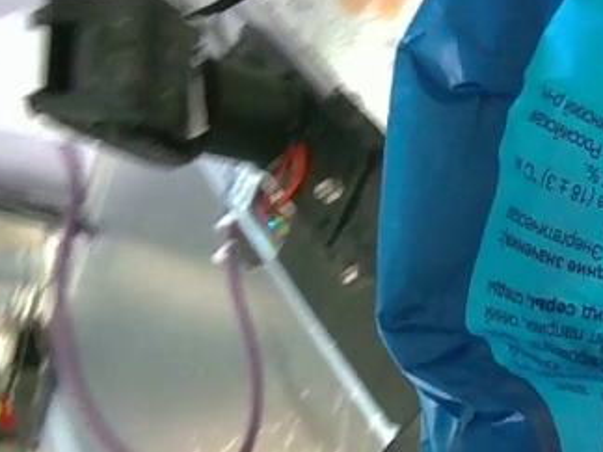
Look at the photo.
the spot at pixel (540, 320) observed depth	9.7 cm
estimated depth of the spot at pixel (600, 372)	10.3 cm
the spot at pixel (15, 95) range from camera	48.5 cm
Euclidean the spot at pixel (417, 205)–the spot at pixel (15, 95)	43.0 cm
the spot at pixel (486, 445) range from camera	8.5 cm
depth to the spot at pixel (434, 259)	9.0 cm
